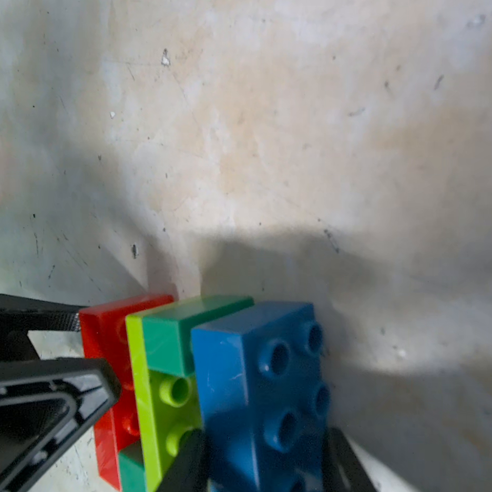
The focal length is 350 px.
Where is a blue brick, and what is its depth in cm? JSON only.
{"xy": [262, 389], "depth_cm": 8.1}
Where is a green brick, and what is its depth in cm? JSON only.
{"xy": [167, 324], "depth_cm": 9.6}
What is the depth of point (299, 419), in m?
0.087
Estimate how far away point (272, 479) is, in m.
0.081
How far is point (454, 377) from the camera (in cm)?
8.3
